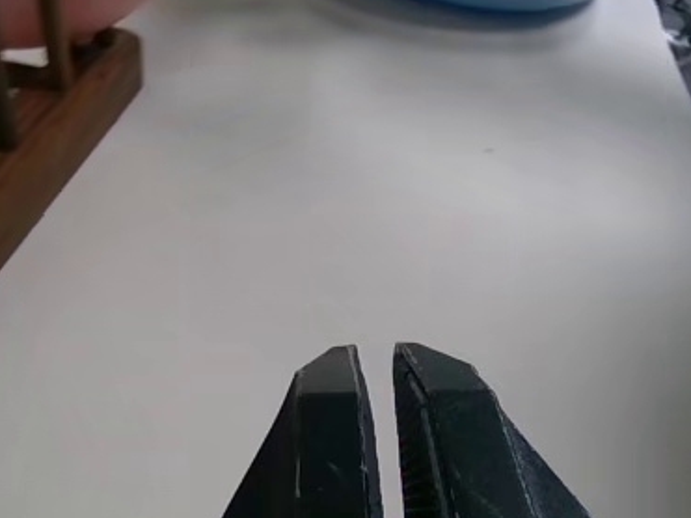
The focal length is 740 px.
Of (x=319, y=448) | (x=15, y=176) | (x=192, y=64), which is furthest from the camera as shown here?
(x=192, y=64)

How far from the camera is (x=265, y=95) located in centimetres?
29.9

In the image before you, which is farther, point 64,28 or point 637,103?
point 637,103

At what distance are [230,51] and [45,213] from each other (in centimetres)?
12.8

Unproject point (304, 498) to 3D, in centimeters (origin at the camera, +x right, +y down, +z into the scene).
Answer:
(-0.4, 2.2, 6.5)

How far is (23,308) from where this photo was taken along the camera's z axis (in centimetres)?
19.8

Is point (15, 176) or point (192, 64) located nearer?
point (15, 176)

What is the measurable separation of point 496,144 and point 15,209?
0.184 meters

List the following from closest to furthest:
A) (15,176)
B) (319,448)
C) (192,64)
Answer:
1. (319,448)
2. (15,176)
3. (192,64)

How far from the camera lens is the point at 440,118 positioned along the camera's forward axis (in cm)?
30.9

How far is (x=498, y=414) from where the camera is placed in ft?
0.249

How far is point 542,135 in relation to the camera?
1.028ft

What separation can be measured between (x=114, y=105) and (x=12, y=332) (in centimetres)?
10.5

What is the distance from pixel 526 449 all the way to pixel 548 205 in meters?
0.214

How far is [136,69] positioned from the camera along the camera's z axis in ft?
0.913

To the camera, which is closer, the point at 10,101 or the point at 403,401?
the point at 403,401

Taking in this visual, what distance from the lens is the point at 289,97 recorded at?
30.0cm

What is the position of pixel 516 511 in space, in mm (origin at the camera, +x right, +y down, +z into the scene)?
(15, 23, 65)

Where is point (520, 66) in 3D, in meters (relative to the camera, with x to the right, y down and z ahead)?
(0.082, -0.091, 0.358)

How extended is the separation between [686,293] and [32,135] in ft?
0.715

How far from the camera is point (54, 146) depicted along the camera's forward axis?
0.735 ft

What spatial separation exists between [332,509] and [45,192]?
0.620 feet

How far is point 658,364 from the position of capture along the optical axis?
22.3 centimetres
